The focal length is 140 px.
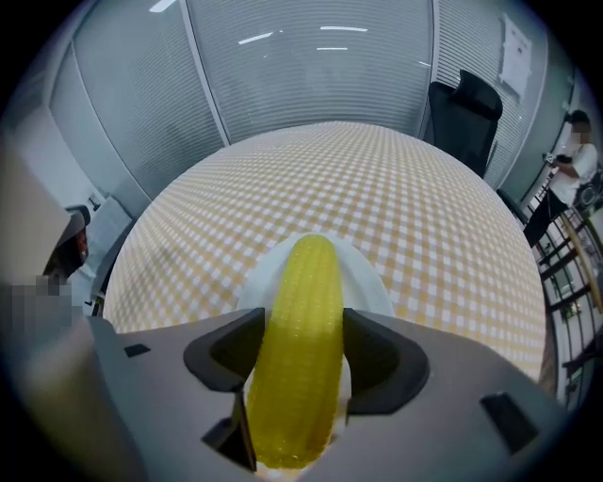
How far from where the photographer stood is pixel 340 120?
0.573 metres

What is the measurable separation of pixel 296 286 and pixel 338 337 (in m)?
0.044

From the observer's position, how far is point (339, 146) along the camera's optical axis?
321mm

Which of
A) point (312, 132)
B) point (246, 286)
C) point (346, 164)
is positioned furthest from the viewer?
point (312, 132)

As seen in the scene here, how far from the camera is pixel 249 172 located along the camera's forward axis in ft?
0.938

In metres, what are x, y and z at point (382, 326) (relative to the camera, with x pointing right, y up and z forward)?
(0.044, -0.048, 0.066)

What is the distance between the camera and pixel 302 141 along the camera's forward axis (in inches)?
14.59

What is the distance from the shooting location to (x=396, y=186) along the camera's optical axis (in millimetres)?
200

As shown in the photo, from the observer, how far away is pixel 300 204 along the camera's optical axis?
196mm

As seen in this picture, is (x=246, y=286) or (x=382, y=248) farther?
(x=382, y=248)

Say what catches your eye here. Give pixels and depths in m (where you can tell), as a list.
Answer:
- yellow corn cob (301, 339): 0.075 m
- small white plate (365, 278): 0.115 m
- black office chair (462, 109)

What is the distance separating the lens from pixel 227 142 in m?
0.653

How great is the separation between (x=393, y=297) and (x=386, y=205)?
12.4 cm

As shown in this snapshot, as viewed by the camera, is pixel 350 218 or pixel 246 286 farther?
pixel 350 218

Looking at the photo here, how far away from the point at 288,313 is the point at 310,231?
0.331 feet

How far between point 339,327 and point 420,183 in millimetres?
273

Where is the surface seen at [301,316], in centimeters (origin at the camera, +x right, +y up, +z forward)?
(0.0, -4.8, 8.3)

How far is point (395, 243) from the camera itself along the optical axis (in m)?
0.142
